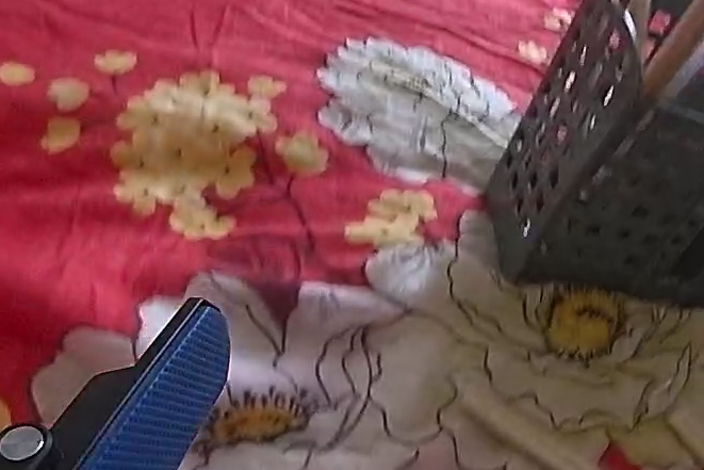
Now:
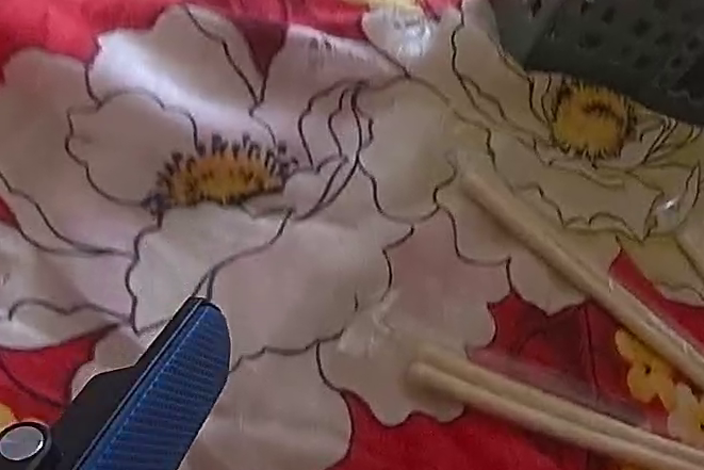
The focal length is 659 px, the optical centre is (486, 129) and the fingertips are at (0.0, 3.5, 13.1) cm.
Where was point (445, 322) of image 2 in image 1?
out of view
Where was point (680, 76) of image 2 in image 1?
[668, 266]
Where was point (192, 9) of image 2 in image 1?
[216, 276]
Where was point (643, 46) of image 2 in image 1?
[629, 248]
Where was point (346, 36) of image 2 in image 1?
[352, 285]
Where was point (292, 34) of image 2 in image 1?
[304, 292]
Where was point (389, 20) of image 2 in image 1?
[390, 261]
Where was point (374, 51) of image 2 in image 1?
[377, 297]
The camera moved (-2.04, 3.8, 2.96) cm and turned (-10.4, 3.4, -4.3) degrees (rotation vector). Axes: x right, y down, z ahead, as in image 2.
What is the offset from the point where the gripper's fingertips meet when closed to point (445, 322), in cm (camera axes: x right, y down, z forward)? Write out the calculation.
Match in image 1: out of view, so can't triangulate
Depth by eye ≈ 16.6 cm
Right of the camera = (x - centre x) × depth / focal length = (445 - 486) × 16.6 / 659 = -1.0 cm
Down from the camera = (y - centre y) × depth / focal length = (322 - 129) × 16.6 / 659 = 4.9 cm
Offset = (right, down, depth) - fingertips = (-1.0, 4.9, 16.6) - (0.0, 3.5, 13.1) = (-1.0, 1.4, 3.5) cm
Between the fingers? no
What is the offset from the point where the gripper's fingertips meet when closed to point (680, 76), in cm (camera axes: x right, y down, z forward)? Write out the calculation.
Match in image 1: (668, 266)
Lens distortion: too large to triangulate
Depth by eye ≈ 27.3 cm
Right of the camera ≈ 8.3 cm
Down from the camera ≈ -2.3 cm
Offset = (right, down, depth) - fingertips = (8.3, -2.3, 27.3) - (0.0, 3.5, 13.1) = (8.3, -5.8, 14.2) cm
Between the fingers? no
